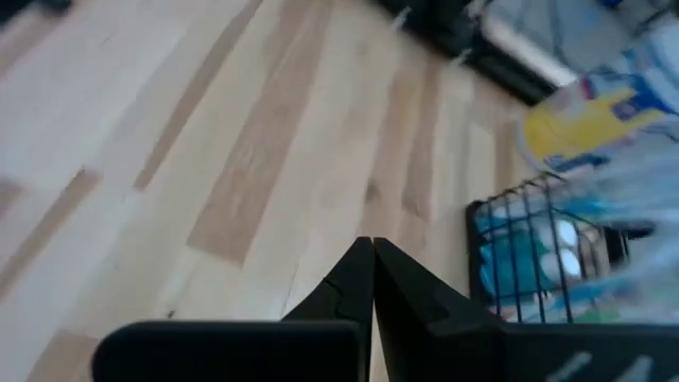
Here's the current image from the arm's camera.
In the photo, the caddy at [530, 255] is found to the right of the gripper.
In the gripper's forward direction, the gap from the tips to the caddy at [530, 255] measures 18 centimeters.
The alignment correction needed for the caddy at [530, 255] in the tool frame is 16 centimeters right and 11 centimeters down.
